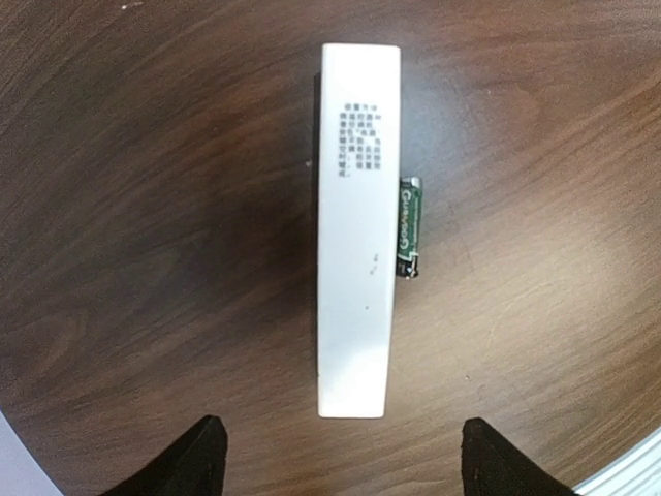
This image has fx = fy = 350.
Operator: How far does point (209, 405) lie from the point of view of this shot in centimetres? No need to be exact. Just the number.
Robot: 17
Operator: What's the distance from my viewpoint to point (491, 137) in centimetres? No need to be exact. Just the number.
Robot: 14
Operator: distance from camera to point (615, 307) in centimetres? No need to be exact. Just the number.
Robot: 16
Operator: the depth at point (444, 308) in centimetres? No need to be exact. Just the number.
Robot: 16
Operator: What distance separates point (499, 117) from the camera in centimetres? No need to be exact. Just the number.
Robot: 14
